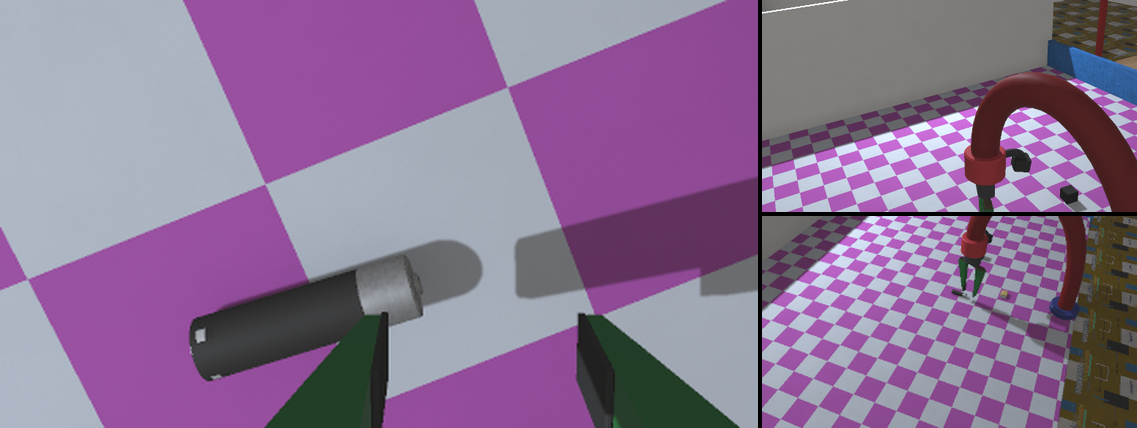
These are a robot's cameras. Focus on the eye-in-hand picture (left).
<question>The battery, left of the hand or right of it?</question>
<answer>left</answer>
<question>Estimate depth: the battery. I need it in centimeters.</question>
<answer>approx. 17.1 cm</answer>
